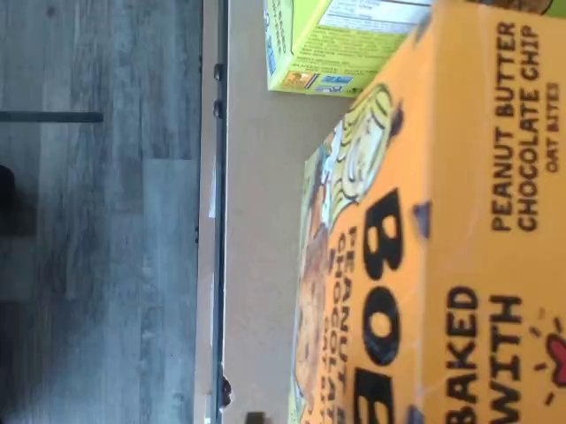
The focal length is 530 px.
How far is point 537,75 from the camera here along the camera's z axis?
0.119m

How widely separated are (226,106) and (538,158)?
17.6 cm

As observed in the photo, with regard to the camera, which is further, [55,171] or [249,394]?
[55,171]

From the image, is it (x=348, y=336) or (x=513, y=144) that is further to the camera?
(x=348, y=336)

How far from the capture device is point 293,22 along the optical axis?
21.4 cm

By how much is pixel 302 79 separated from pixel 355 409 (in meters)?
0.159

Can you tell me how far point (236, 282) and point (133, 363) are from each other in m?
0.725

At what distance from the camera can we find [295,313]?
24.4 centimetres

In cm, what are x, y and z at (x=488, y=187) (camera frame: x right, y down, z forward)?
(4.2, -0.7, 11.4)

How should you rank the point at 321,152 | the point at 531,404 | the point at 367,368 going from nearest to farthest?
the point at 531,404 → the point at 367,368 → the point at 321,152

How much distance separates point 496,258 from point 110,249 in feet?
2.910

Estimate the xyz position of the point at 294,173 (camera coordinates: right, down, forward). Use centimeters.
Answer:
(0.2, -2.4, 26.3)

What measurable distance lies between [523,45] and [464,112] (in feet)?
0.070

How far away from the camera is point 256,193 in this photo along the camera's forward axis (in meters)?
0.259

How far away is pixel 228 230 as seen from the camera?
0.255m

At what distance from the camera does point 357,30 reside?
20.0 centimetres

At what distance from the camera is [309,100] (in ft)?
0.880

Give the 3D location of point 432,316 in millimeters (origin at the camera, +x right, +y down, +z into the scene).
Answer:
(29, 19, 109)

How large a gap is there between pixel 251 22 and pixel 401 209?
0.182 m

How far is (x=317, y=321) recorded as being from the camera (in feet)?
0.616

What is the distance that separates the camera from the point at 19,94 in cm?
93.6

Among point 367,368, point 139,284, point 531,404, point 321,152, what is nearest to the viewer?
point 531,404

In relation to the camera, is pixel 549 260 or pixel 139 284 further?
pixel 139 284
